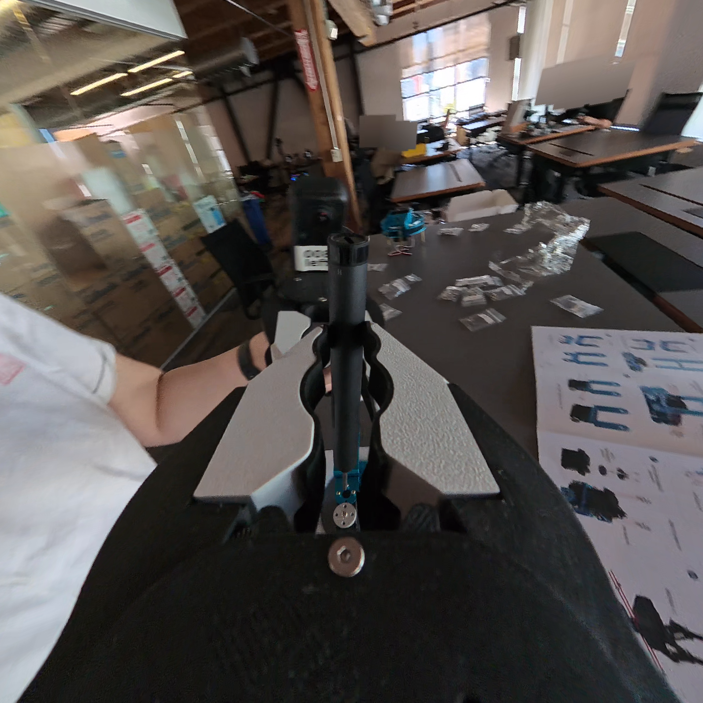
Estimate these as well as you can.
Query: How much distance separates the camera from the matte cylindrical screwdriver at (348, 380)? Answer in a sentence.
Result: It's roughly 0.15 meters from the lens.
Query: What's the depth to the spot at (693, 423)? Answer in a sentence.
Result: I'd say 0.29 meters.
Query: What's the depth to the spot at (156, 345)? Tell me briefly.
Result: About 2.65 meters from the camera.
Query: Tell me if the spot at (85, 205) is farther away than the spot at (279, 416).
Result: Yes
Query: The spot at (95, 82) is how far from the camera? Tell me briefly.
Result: 3.34 meters, roughly.
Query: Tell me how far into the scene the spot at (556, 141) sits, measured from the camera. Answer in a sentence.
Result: That's 3.05 meters.
